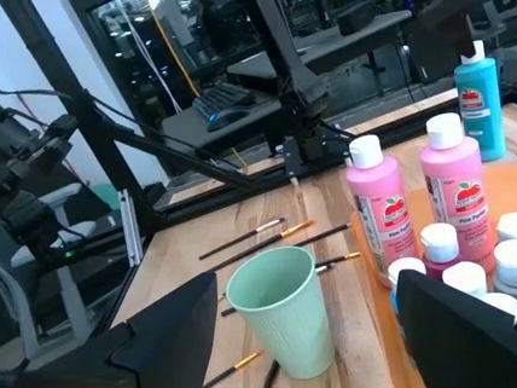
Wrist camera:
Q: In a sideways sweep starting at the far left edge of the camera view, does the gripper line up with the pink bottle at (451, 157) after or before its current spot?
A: after
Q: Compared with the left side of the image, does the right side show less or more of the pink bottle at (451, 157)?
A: more
